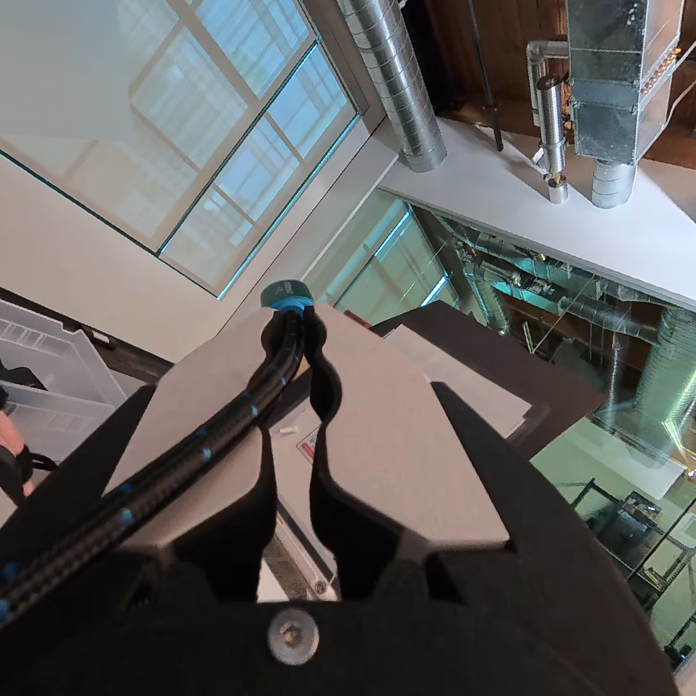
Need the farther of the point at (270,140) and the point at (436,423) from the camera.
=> the point at (270,140)
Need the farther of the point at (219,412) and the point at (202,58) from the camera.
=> the point at (202,58)
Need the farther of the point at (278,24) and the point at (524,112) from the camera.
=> the point at (524,112)
